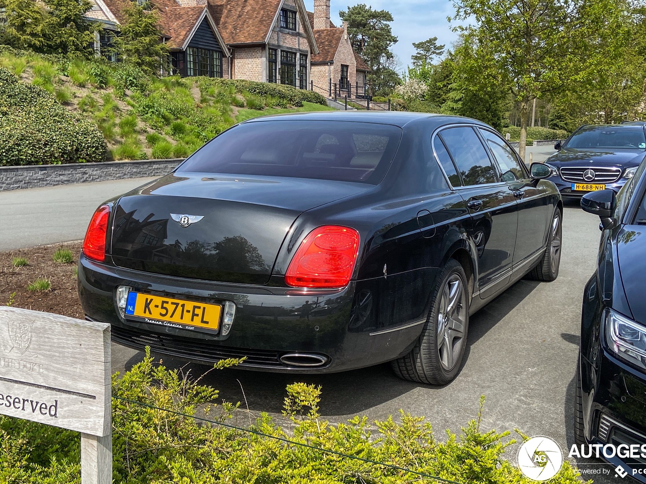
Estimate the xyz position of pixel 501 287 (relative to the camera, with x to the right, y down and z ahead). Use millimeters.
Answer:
(1398, 360, 5062)

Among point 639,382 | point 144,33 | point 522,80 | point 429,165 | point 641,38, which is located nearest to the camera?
point 639,382

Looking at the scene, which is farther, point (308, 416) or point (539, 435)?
point (539, 435)

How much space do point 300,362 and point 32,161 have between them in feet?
42.8

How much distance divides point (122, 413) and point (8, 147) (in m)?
12.9

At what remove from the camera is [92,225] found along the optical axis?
388 centimetres

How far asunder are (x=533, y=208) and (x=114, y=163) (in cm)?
1246

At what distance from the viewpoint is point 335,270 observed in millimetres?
3254

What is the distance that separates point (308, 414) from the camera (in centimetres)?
290

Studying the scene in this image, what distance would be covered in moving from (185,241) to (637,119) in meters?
41.9

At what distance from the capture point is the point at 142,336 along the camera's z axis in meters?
3.54

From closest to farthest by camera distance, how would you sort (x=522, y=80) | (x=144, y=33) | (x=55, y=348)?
(x=55, y=348)
(x=522, y=80)
(x=144, y=33)

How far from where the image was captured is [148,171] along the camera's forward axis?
55.9 feet

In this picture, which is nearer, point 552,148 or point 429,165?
point 429,165

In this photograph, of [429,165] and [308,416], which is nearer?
[308,416]

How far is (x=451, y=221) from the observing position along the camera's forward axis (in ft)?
13.2

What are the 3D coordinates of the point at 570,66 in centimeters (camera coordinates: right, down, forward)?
(800, -568, 2082)

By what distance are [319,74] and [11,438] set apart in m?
53.8

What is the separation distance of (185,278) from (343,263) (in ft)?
2.79

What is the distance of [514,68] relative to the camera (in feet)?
71.8

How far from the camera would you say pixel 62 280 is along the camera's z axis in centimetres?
616

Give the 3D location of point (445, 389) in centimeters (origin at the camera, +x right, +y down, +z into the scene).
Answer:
(76, 91, 399)

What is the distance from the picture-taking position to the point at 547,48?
21397mm
